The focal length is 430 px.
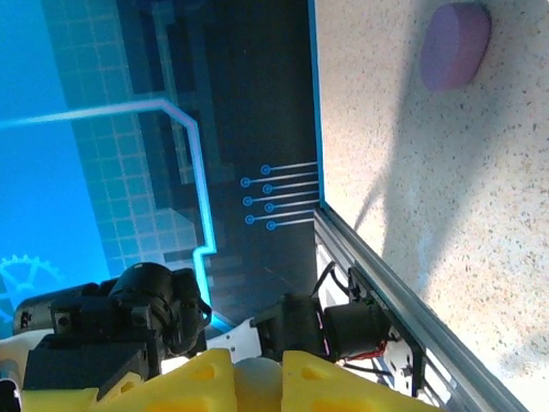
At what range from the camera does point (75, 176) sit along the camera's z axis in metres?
0.726

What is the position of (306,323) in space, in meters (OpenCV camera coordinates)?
(0.037, 0.134, 0.490)

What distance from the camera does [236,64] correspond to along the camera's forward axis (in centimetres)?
71.8

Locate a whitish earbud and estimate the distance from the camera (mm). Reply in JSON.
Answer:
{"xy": [258, 402], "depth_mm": 83}

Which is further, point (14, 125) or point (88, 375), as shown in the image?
point (14, 125)

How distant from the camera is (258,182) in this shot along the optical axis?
0.788 metres

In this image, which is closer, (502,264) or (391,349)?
(502,264)

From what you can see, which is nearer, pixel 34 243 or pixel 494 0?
pixel 494 0

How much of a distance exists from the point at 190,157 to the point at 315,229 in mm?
269

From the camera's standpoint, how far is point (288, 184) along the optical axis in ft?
2.621

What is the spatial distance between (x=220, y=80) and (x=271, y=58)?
0.094 m

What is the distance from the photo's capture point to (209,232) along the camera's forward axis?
801 millimetres

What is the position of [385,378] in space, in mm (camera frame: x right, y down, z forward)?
(134, 209, 521)

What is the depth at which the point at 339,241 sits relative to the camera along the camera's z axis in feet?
2.210

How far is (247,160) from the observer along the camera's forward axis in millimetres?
772

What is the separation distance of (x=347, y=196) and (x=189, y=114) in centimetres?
30.7

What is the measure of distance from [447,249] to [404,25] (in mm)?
199

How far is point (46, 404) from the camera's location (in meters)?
0.184
